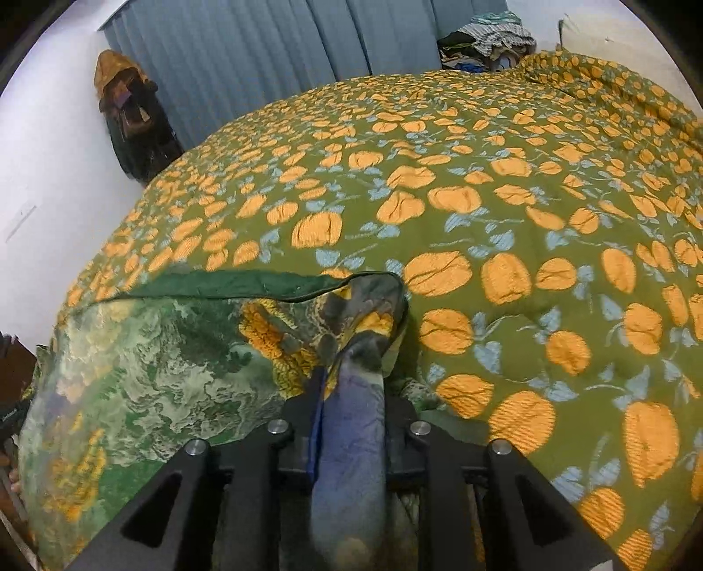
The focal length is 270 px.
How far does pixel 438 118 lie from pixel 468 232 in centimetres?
35.6

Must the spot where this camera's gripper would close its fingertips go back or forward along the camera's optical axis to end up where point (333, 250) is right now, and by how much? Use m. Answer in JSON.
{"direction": "forward", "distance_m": 0.075}

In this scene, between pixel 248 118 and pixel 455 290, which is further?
pixel 248 118

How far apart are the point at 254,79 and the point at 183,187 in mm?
1735

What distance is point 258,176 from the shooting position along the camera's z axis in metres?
0.363

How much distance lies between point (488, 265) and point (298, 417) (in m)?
0.146

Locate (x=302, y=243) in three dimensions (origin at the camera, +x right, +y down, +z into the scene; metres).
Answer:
(-0.038, -0.050, 0.221)

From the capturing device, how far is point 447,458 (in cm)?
6.1

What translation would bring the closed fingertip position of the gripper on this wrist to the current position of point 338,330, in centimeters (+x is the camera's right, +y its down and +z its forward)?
(-0.6, -2.3, 0.2)

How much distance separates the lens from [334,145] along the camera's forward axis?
1.200 ft

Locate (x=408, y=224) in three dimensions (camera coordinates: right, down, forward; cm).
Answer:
(4.8, -6.1, 20.2)

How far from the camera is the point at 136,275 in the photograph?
29.5cm

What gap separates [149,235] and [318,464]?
1.614 ft

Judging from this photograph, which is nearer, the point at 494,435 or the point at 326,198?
the point at 494,435

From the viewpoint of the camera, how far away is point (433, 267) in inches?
6.64

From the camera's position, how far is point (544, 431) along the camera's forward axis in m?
0.089

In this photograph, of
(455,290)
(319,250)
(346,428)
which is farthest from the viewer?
(319,250)

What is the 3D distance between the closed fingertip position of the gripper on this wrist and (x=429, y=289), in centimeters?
7.2

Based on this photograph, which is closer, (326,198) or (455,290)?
(455,290)

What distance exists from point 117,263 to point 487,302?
54.9 centimetres

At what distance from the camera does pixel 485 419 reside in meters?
0.106

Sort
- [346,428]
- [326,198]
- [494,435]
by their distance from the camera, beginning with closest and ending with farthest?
[346,428]
[494,435]
[326,198]

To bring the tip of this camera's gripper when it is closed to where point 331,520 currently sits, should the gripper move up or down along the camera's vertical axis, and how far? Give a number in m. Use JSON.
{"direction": "down", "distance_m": 0.020}

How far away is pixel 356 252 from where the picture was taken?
0.642 feet

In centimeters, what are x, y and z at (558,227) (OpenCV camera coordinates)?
(16.6, -5.9, 15.9)

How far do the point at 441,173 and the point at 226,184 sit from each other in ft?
1.108

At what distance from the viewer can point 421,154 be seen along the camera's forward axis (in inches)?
11.32
